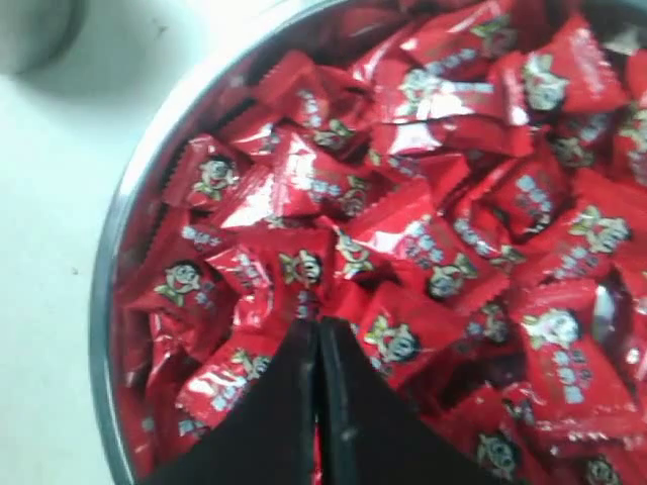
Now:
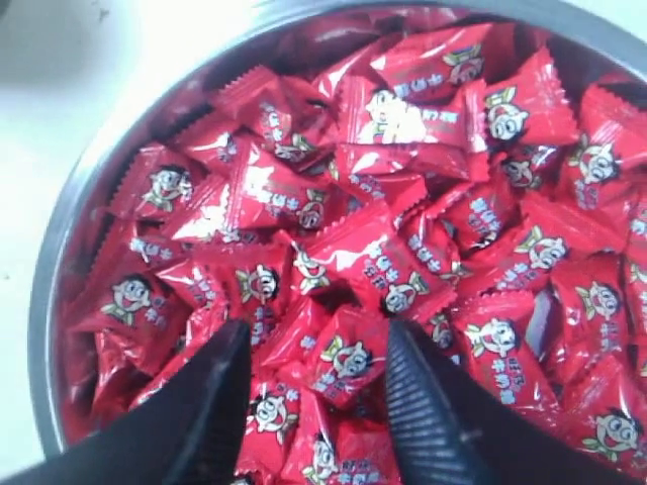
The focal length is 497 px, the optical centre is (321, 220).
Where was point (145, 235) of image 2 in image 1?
[195, 224]
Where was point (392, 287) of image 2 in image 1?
[437, 268]
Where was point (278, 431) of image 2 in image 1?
hidden
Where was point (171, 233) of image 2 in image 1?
[219, 222]
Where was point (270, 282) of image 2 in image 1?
[314, 267]
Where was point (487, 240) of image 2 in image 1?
[540, 225]
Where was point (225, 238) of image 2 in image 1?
[270, 226]
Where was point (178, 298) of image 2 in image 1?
[227, 284]
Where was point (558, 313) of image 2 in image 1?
[625, 301]
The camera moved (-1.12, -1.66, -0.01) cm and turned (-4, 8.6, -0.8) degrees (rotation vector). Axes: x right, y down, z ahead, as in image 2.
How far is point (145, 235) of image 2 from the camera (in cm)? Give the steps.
In image 1: (195, 224)
Lens distortion: small
With the camera's turn undone = (195, 224) rotated by (4, -8.6, 0.8) degrees = (112, 186)
Shift in y = 186 - 235 = -49 px
Pixels from centre = 186 - 220 = -34 px
Depth = (focal length * move down - pixels from centre * move ahead) / shift = (497 * (-1.66) - (-34) * (-0.01)) / (-49) = (-825.02 - 0.34) / (-49) = -825.36 / (-49) = 16.8 cm
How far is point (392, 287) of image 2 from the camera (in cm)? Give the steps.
In image 1: (437, 268)
Lens distortion: small
With the camera's turn undone = (437, 268) rotated by (4, -8.6, 0.8) degrees = (360, 233)
Shift in y = 233 - 287 = -54 px
Pixels from centre = 233 - 220 = 13 px
Depth = (focal length * move down - pixels from centre * move ahead) / shift = (497 * (-1.66) - 13 * (-0.01)) / (-54) = (-825.02 - (-0.13)) / (-54) = -824.89 / (-54) = 15.3 cm
